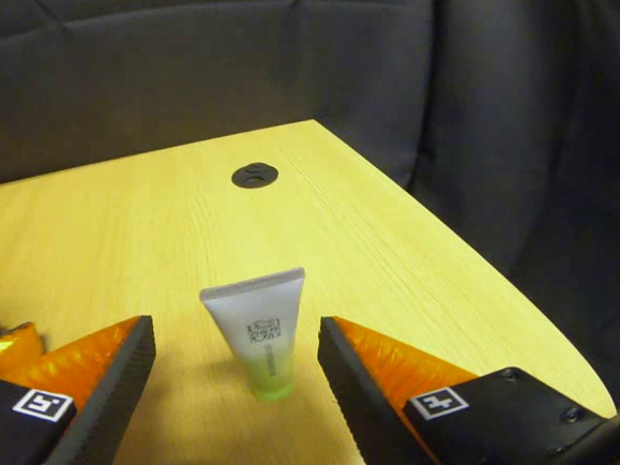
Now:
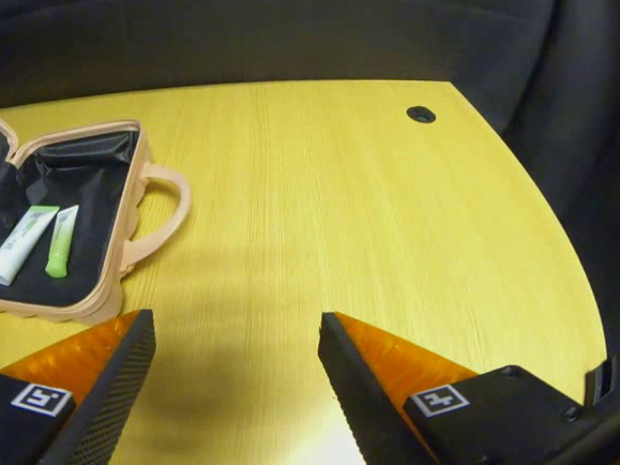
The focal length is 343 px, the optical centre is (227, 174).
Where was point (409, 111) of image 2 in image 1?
[237, 175]
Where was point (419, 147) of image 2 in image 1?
[239, 231]
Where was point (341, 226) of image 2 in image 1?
hidden
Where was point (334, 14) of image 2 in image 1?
[93, 57]
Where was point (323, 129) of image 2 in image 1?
[90, 226]
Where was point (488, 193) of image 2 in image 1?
[381, 291]
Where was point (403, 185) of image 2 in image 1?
[189, 313]
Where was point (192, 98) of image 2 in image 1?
out of view
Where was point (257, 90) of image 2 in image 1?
[37, 182]
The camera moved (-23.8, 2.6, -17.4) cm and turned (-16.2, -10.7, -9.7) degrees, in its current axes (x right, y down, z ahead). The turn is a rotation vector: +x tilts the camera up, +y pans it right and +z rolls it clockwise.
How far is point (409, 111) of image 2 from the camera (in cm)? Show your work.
In image 1: (237, 175)
Lens distortion: too large to triangulate
Estimated depth ≈ 55.9 cm
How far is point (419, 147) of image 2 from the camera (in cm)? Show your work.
In image 1: (239, 231)
Lens distortion: too large to triangulate
Estimated depth ≈ 48.7 cm
